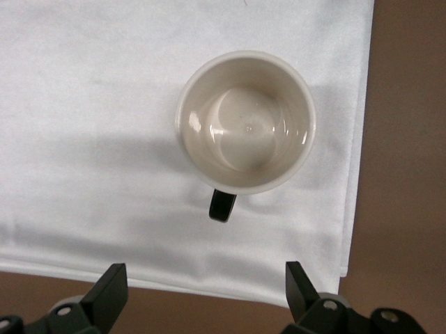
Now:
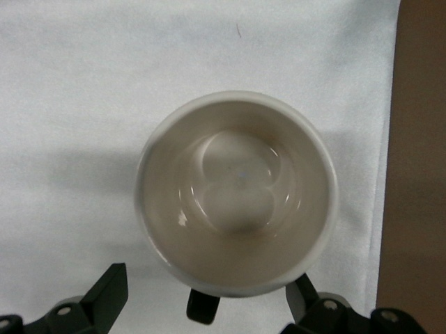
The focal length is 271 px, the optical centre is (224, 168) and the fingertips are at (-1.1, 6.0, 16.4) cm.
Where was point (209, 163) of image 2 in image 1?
[224, 114]
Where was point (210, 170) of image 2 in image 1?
[224, 120]
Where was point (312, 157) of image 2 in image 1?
[302, 104]
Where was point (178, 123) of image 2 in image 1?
[200, 79]
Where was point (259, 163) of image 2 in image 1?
[264, 112]
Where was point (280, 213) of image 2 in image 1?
[280, 151]
